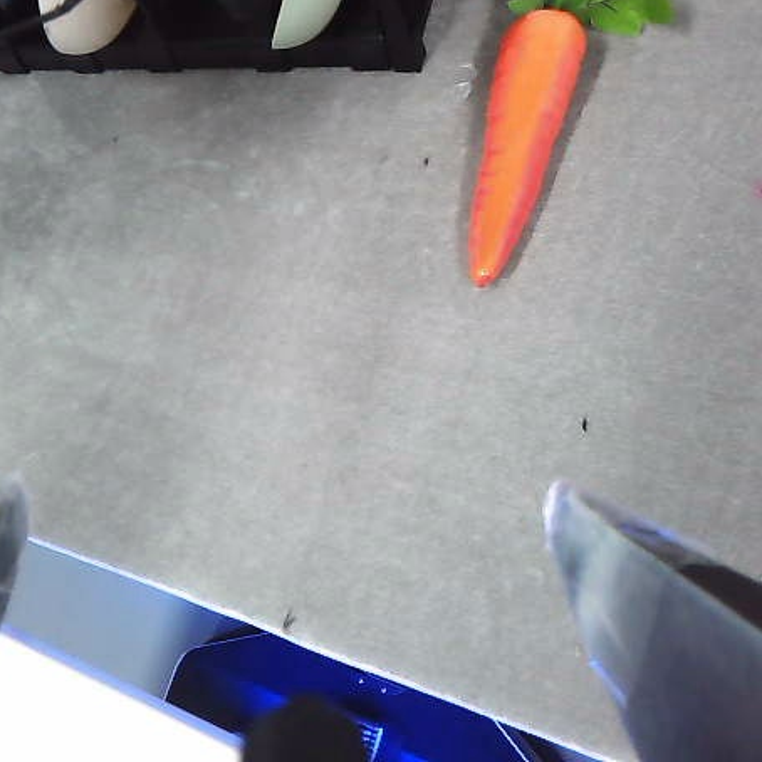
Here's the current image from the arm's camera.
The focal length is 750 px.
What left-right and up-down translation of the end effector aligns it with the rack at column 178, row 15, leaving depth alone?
left: 7.3 cm, up: 10.0 cm
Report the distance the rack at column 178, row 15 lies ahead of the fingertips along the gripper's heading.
42.0 cm
